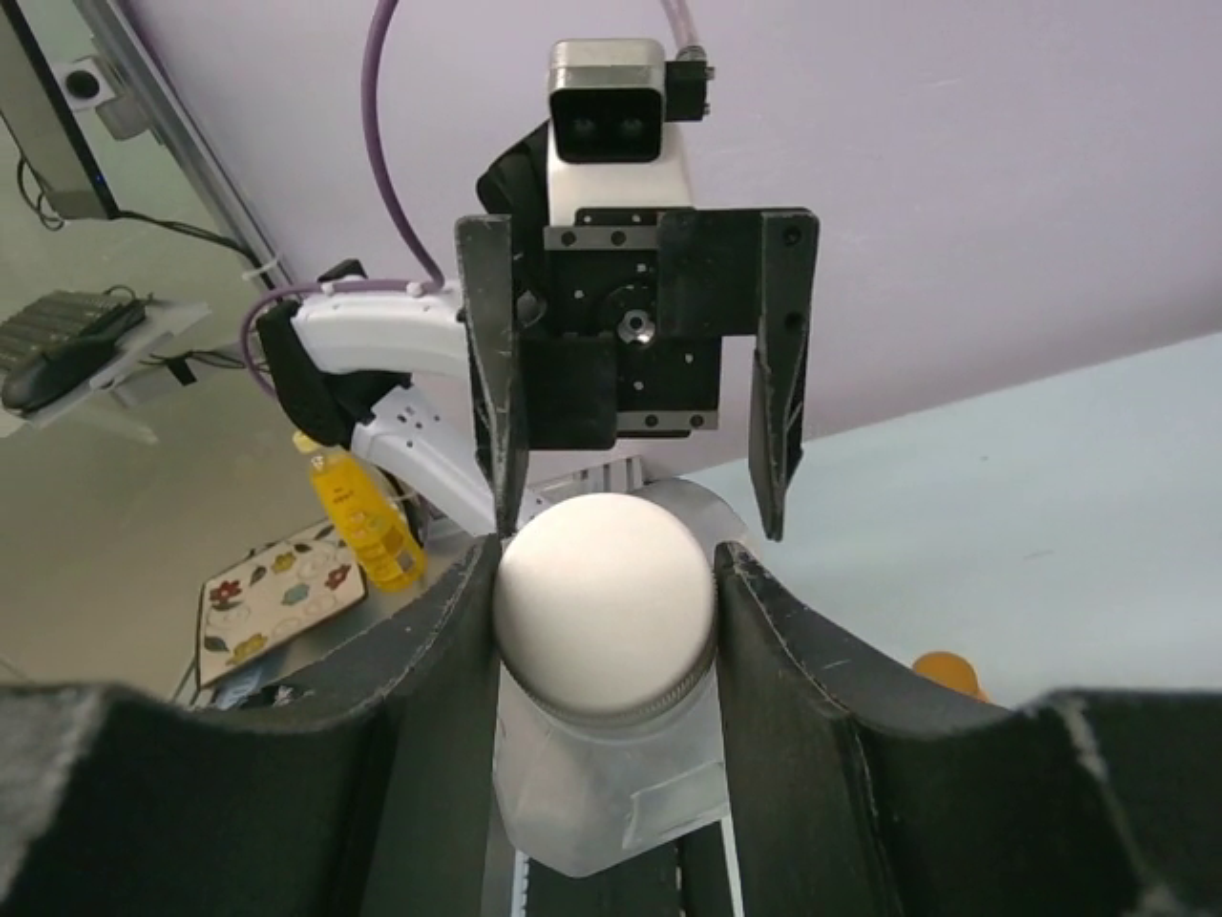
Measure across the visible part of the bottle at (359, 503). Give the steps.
Real size ≈ 6.2 cm
Opposite edges: (333, 521), (381, 490)
Apparent size = √((381 − 333)² + (521 − 490)²) = 57 px
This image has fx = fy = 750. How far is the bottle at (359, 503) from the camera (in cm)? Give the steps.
Distance from the camera = focal length × real size ÷ apparent size = 750 × 6.2 ÷ 57 = 81.6 cm
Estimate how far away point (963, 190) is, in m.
0.766
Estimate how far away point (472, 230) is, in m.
0.283
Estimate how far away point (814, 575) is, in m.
0.718
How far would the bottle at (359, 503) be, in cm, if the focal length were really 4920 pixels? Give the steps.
Distance from the camera = focal length × real size ÷ apparent size = 4920 × 6.2 ÷ 57 = 535.2 cm
